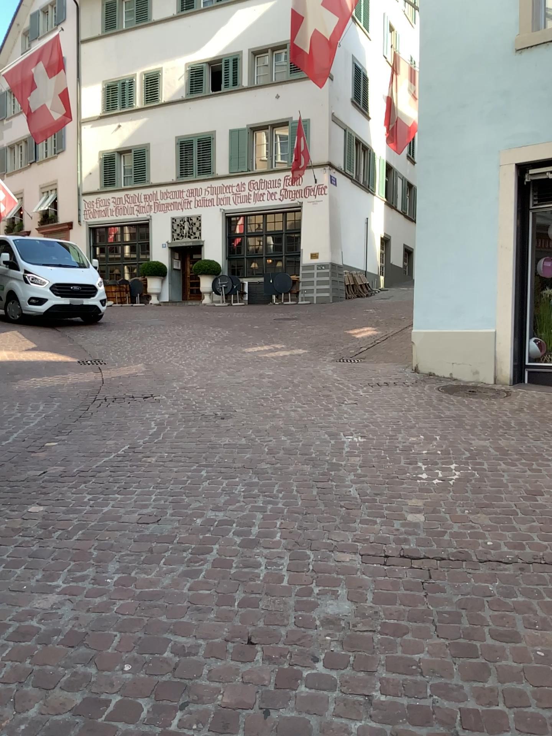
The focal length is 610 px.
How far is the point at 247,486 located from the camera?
375 centimetres

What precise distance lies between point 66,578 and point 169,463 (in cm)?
157

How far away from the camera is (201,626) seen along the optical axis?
228cm

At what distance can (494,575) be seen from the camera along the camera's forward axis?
2.58 metres

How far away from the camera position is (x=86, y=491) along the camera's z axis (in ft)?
12.2

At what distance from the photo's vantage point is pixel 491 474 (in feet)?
12.5

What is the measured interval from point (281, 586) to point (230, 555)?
0.38 m

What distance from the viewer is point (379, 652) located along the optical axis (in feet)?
6.92

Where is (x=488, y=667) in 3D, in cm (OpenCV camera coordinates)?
(70, 99, 202)

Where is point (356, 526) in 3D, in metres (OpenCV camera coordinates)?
(0.40, 0.81, 3.11)

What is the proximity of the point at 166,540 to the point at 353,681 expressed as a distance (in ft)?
4.33

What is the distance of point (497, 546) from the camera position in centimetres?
283

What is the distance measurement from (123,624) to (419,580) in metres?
1.20

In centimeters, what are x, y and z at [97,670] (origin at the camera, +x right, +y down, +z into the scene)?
(-61, 103, 207)

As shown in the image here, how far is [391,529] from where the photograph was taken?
10.0 ft

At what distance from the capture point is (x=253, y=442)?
4.63 meters
